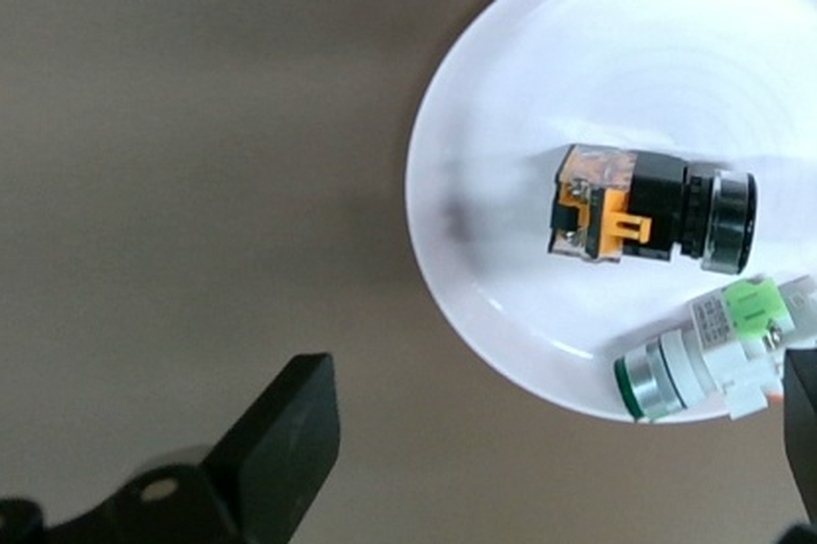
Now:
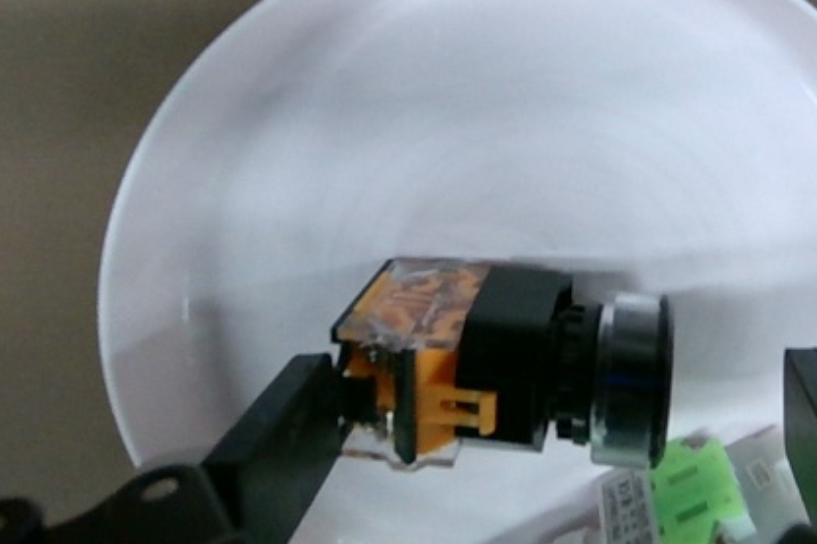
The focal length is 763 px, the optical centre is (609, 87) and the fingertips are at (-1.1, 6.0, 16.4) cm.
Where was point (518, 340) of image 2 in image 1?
[664, 190]
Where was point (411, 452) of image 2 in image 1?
[596, 252]
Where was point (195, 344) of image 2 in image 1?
[447, 188]
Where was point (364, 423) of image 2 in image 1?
[567, 233]
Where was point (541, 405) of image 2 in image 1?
[677, 227]
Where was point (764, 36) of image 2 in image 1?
out of view
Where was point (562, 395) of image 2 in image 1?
[690, 222]
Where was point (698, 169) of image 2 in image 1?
[772, 99]
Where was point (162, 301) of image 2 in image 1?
[434, 159]
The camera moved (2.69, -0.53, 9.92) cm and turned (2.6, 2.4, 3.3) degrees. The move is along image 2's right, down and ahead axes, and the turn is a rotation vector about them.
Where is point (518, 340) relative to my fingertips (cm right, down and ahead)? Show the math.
In image 1: (664, 190)
Lens distortion: small
Without the rotation = (664, 190) rotated by (-2.6, -2.4, -3.3) degrees = (639, 223)
Shift in x = 639 - 518 = 121 px
Pixels from centre = 639 - 609 = 30 px
Depth = (focal length * move right - pixels from centre * move ahead) / shift = (763 * 2.69 - 30 * 9.92) / 121 = (2052.47 - 297.6) / 121 = 1754.87 / 121 = 14.5 cm
Right of the camera = (x - centre x) * depth / focal length = (518 - 609) * 14.5 / 763 = -1.7 cm
Down from the camera = (y - centre y) * depth / focal length = (340 - 87) * 14.5 / 763 = 4.8 cm
From the fingertips = (right, down, depth) - fingertips = (-1.7, 4.8, 14.5) - (-1.1, 6.0, 16.4) = (-0.6, -1.2, -1.9) cm
Is that point where the fingertips would close? maybe
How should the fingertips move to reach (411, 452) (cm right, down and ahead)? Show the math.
In image 1: (596, 252)
Lens distortion: small
Without the rotation = (596, 252) rotated by (-2.6, -2.4, -3.3) degrees = (574, 290)
Shift in x = 574 - 411 = 163 px
Pixels from centre = 574 - 609 = -35 px
Depth = (focal length * move right - pixels from centre * move ahead) / shift = (763 * 2.69 - (-35) * 9.92) / 163 = (2052.47 - (-347.2)) / 163 = 2399.67 / 163 = 14.7 cm
Right of the camera = (x - centre x) * depth / focal length = (411 - 609) * 14.7 / 763 = -3.8 cm
Down from the camera = (y - centre y) * depth / focal length = (452 - 87) * 14.7 / 763 = 7.0 cm
From the fingertips = (right, down, depth) - fingertips = (-3.8, 7.0, 14.7) - (-1.1, 6.0, 16.4) = (-2.7, 1.0, -1.7) cm
Is that point where the fingertips would close? maybe
